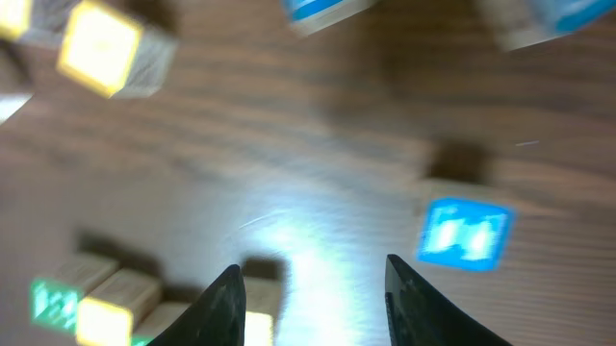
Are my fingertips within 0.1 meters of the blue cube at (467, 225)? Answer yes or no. yes
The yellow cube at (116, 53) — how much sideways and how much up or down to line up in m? left 0.082 meters / up 0.062 meters
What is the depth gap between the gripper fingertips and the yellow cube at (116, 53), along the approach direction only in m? 0.071 meters
